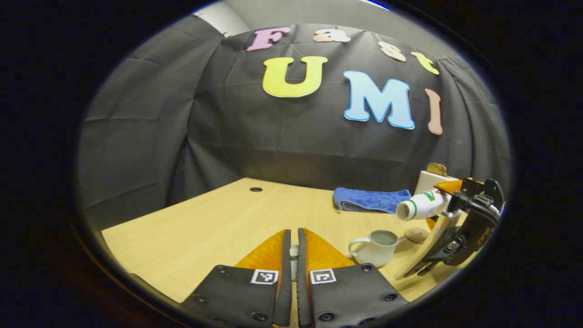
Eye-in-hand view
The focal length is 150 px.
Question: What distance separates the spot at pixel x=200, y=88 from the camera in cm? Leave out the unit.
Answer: 72.1

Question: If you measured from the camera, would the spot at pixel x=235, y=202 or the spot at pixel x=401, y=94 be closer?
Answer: spot at pixel x=235, y=202

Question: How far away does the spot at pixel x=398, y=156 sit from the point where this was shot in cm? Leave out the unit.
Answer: 65.9

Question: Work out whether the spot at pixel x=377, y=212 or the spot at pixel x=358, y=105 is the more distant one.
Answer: spot at pixel x=358, y=105

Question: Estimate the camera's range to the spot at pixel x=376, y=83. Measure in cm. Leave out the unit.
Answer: 61.1

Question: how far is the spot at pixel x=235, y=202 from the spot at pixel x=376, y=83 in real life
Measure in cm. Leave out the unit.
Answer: 97.7

